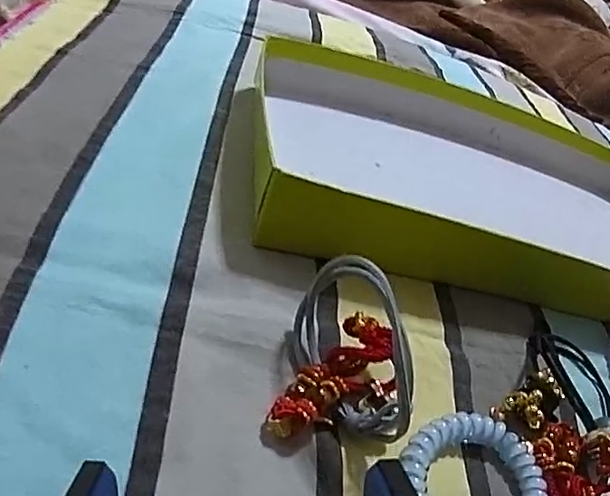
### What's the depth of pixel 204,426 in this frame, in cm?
about 14.7 cm

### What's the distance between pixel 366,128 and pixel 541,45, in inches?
about 23.5 in

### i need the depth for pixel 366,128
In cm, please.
about 31.2 cm

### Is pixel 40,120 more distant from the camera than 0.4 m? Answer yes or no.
no

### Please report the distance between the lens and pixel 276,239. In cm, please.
about 20.7 cm

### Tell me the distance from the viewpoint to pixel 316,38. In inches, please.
about 16.1 in

